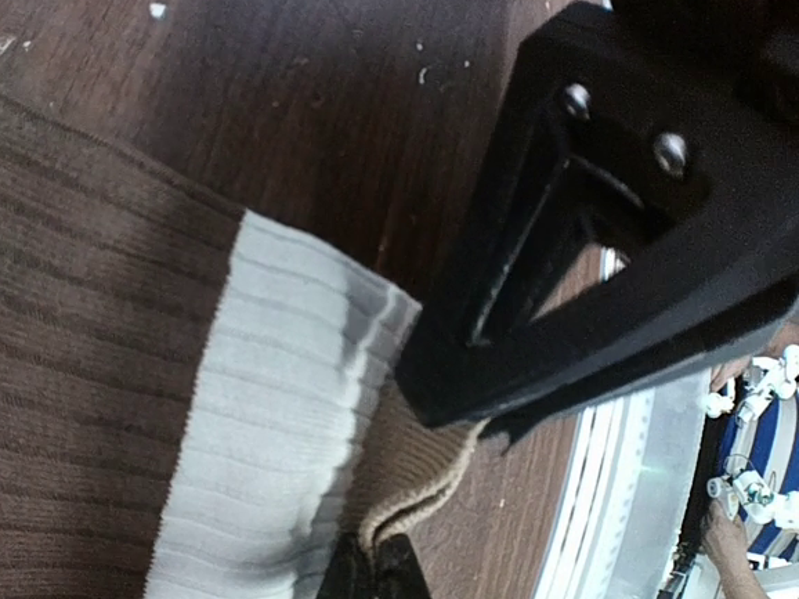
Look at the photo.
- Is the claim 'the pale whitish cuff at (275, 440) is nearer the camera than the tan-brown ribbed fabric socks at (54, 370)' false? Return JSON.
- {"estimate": "yes"}
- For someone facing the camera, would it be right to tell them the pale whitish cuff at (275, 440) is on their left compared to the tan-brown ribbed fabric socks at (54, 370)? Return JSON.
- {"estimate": "yes"}
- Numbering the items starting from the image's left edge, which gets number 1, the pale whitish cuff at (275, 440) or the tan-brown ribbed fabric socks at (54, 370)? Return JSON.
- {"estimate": "the tan-brown ribbed fabric socks"}
